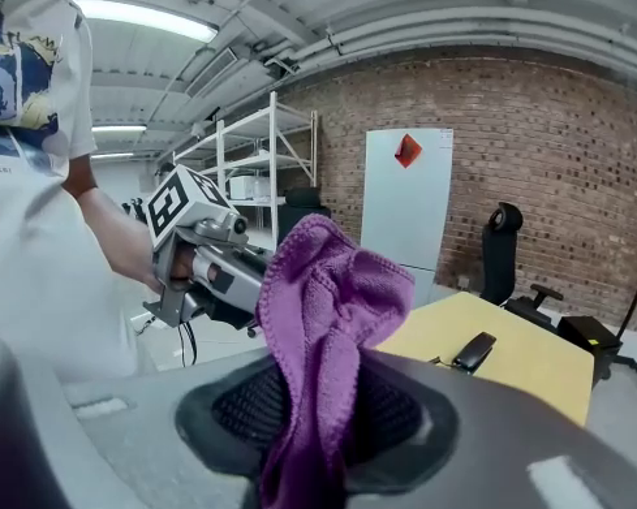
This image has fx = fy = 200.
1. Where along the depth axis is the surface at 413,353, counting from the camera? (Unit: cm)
44.1
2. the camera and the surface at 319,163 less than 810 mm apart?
No
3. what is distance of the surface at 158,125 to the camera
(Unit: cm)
291.2
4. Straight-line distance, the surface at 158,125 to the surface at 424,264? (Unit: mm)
5108
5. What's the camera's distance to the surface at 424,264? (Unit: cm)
111.3
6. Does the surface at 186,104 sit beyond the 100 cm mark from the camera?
Yes
